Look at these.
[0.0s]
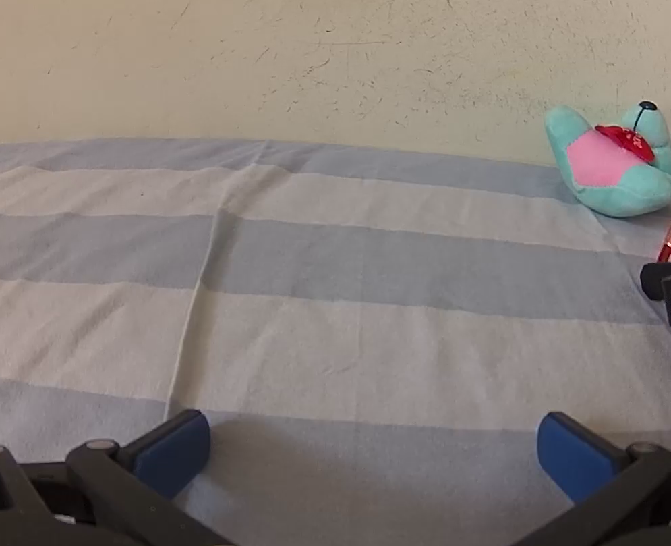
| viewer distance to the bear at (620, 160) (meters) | 0.26 |
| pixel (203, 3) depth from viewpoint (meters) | 0.30 |
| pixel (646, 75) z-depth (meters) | 0.30 |
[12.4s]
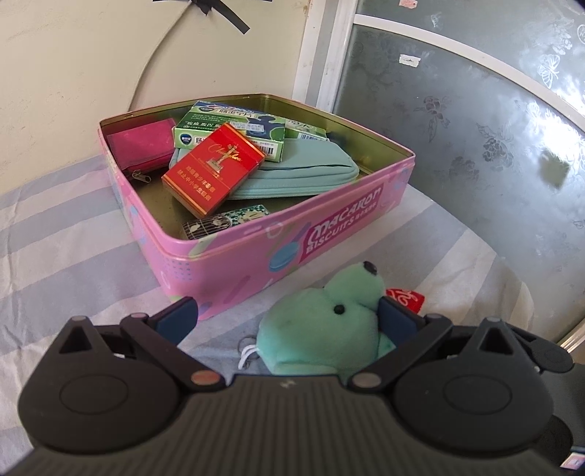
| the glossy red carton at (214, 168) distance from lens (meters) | 0.24 |
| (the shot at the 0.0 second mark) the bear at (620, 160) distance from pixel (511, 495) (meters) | 0.21 |
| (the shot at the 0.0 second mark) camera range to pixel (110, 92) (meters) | 0.33 |
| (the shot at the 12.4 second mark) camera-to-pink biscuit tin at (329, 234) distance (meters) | 0.23 |
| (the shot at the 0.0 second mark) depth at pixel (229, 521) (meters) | 0.13 |
